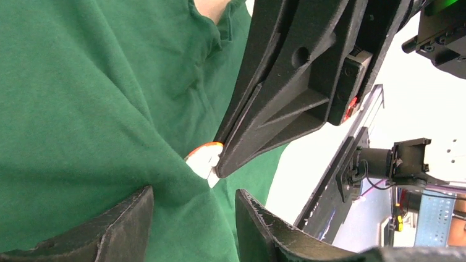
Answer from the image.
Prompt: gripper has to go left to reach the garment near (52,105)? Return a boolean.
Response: true

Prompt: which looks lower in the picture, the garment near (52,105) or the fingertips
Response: In the picture, the fingertips appear lower than the garment near (52,105).

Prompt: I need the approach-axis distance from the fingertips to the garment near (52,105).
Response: About 3.3 centimeters, forward only.

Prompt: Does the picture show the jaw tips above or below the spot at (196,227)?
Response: In the picture, the jaw tips are above the spot at (196,227).

